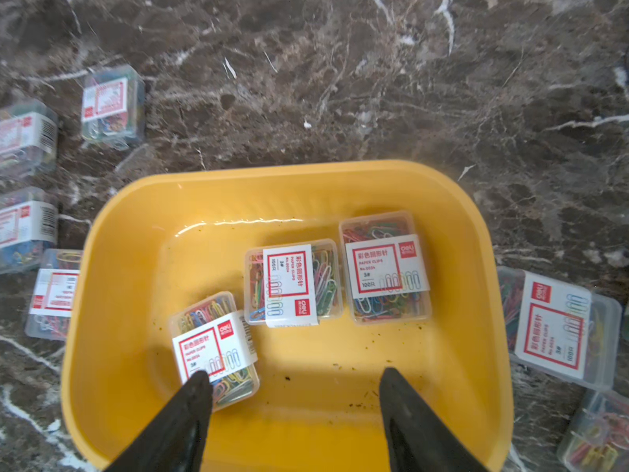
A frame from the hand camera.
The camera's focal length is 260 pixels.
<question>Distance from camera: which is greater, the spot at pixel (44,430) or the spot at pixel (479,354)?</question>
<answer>spot at pixel (44,430)</answer>
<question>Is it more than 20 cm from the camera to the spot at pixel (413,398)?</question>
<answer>No.</answer>
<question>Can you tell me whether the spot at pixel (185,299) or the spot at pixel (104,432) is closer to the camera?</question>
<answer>spot at pixel (104,432)</answer>
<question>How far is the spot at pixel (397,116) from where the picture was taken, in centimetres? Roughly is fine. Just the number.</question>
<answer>23</answer>
